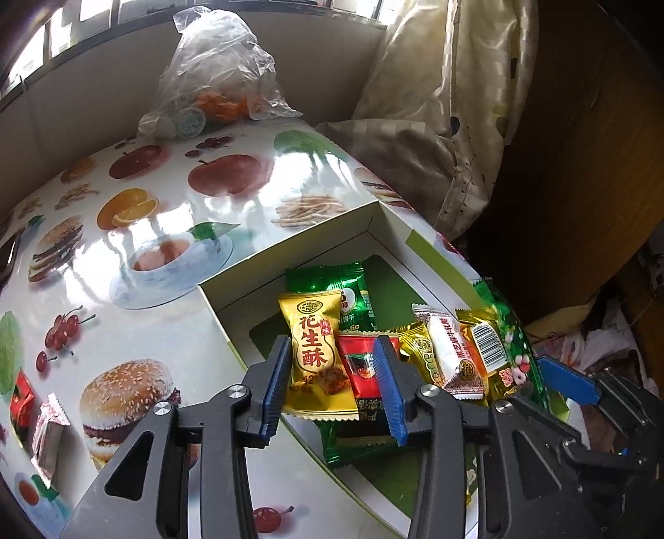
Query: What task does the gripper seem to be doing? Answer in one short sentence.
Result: It seems to be picking up or placing small wrapped snacks in an open box.
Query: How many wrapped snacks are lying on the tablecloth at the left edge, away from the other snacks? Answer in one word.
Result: Two
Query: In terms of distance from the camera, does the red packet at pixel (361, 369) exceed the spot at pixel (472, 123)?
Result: No.
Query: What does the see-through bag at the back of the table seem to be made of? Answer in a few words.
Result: Thin clear plastic
